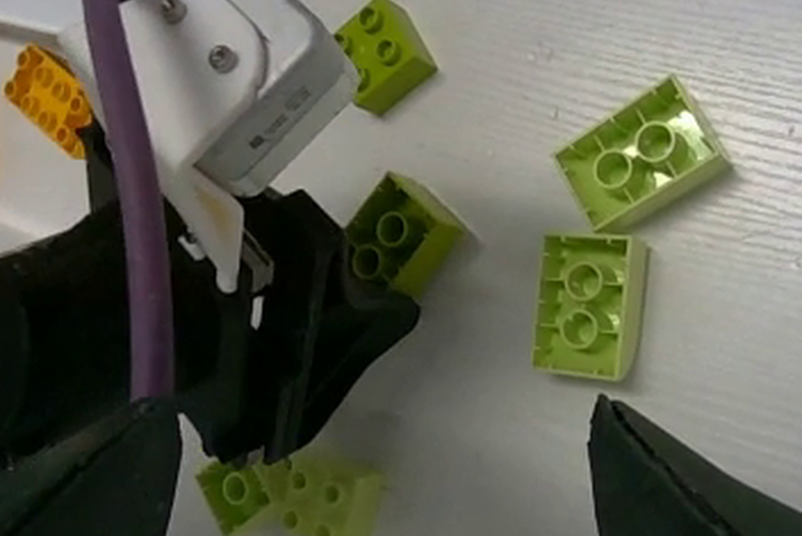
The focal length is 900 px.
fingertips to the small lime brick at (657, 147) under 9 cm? no
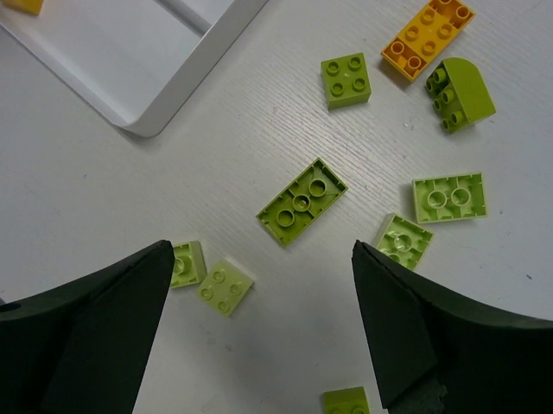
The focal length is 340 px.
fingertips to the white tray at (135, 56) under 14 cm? no
